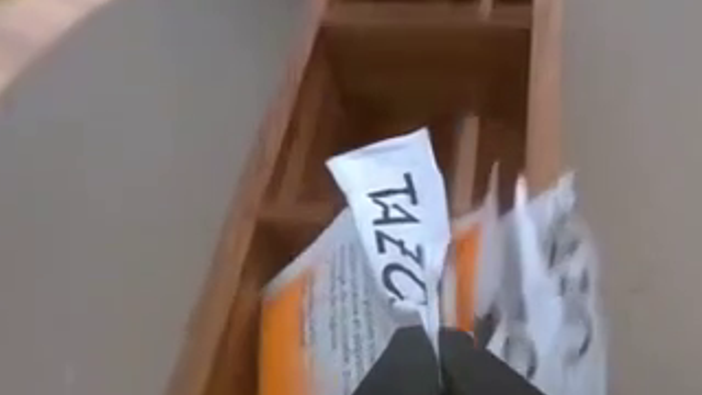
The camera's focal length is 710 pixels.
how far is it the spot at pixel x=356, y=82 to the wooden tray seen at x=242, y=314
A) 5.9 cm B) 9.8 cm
B
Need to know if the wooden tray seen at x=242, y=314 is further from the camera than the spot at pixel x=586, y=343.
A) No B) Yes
B
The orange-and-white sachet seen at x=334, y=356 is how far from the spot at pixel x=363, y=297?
1.3 cm
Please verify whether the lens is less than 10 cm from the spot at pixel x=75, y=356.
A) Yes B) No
B
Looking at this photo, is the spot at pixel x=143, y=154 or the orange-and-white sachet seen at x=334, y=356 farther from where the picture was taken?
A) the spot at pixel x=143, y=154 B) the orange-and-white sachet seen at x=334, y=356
A
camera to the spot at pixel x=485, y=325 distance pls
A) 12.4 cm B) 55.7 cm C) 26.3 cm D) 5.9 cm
A
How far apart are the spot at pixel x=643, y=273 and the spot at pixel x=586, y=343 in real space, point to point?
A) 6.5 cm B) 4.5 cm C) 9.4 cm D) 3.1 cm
C
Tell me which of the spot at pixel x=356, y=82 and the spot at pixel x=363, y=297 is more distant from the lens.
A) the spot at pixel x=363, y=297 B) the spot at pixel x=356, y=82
B
